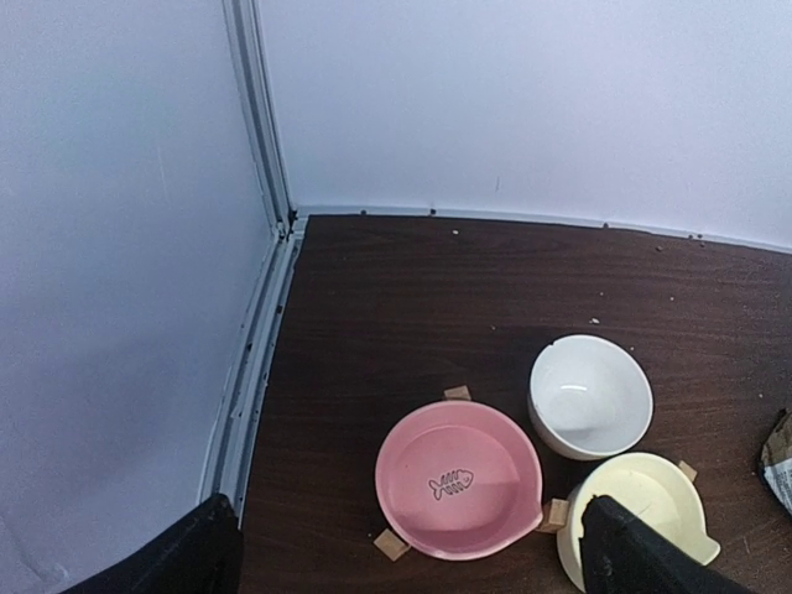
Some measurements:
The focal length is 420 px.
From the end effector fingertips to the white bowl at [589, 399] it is 32.5 centimeters.
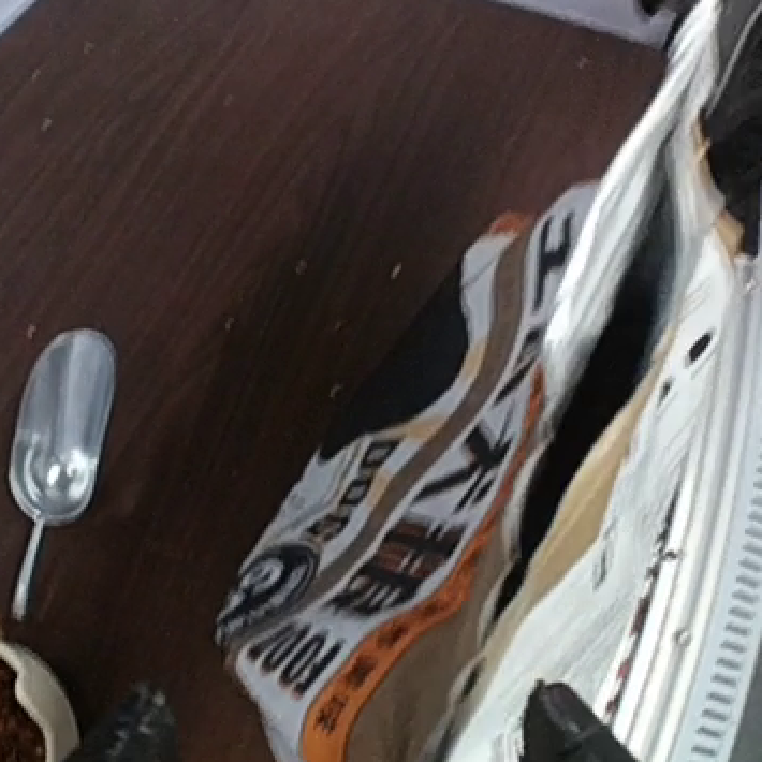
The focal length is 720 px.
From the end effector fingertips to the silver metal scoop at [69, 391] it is 36.9 centimeters.
